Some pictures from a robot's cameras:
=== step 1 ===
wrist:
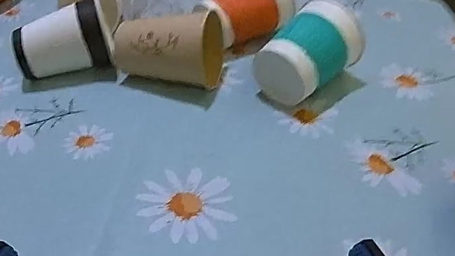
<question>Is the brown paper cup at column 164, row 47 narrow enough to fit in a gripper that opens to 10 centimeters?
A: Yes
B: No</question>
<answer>A</answer>
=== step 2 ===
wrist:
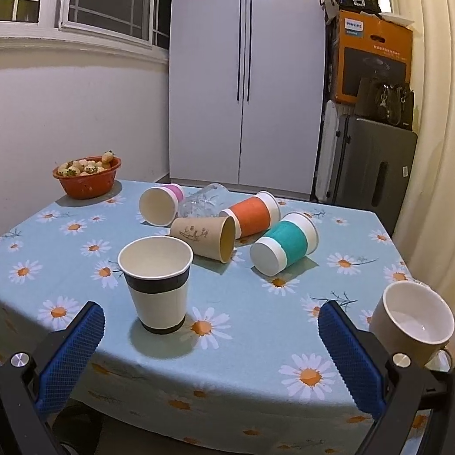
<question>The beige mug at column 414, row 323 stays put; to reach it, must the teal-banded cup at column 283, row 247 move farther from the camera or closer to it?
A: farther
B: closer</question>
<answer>B</answer>
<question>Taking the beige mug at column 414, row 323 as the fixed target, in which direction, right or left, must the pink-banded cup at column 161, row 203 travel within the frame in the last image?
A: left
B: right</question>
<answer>B</answer>
